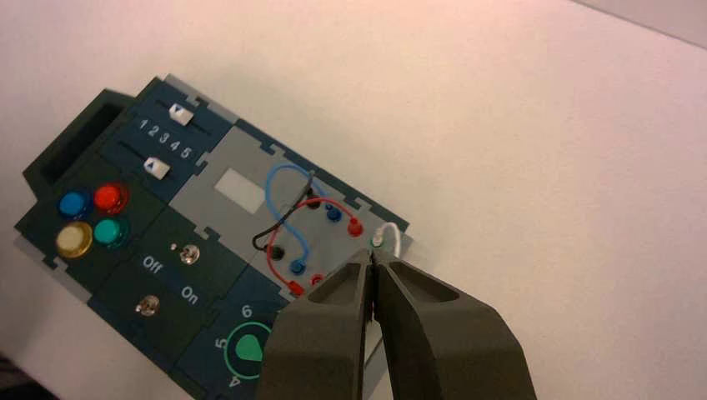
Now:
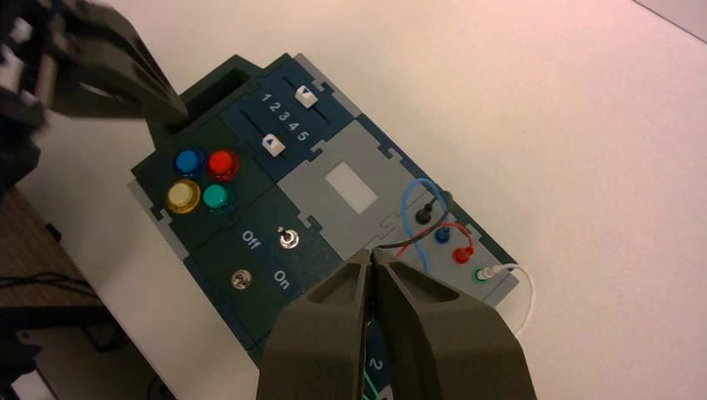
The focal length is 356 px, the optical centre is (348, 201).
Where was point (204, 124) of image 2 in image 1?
[85, 163]
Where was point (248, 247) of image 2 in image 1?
[151, 272]
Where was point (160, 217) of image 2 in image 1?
[54, 266]
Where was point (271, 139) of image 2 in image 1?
[152, 162]
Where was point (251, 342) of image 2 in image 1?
[169, 364]
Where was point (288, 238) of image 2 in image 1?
[187, 254]
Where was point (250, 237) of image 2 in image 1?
[151, 262]
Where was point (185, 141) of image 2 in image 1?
[67, 184]
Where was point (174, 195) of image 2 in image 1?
[65, 240]
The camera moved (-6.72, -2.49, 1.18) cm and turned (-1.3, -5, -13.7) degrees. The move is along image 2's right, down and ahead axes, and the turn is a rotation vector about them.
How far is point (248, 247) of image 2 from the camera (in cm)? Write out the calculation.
Match in image 1: (151, 272)
Lens distortion: small
With the camera's turn undone = (151, 272) rotated by (1.3, 5, 13.7) degrees = (180, 218)
Parallax in x = 180 - 248 = -68 px
Pixels from centre = 180 - 348 = -168 px
Depth = (focal length · move right - pixels from centre · move ahead) / parallax = (356 · (-6.72) - (-168) · 1.18) / (-68) = (-2392.32 - (-198.24)) / (-68) = -2194.08 / (-68) = 32.3 cm
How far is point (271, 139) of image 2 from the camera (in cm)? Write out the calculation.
Match in image 1: (152, 162)
Lens distortion: small
With the camera's turn undone = (152, 162) rotated by (1.3, 5, 13.7) degrees = (205, 116)
Parallax in x = 205 - 271 = -66 px
Pixels from centre = 205 - 348 = -143 px
Depth = (focal length · move right - pixels from centre · move ahead) / parallax = (356 · (-6.72) - (-143) · 1.18) / (-66) = (-2392.32 - (-168.74)) / (-66) = -2223.58 / (-66) = 33.7 cm
